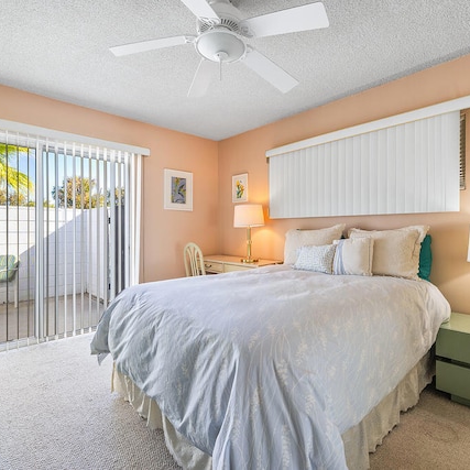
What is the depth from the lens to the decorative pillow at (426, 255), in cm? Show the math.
Edge pixels: (427, 234), (424, 280)
Real size across the line of sight ≈ 37.2 cm
Size in the image = sqrt((427 - 424)^2 + (280 - 234)^2) = 46 px
Focal length ≈ 300 px
Distance from the camera = focal length * real size / size in the image = 300 * 37.2 / 46 = 242.6 cm
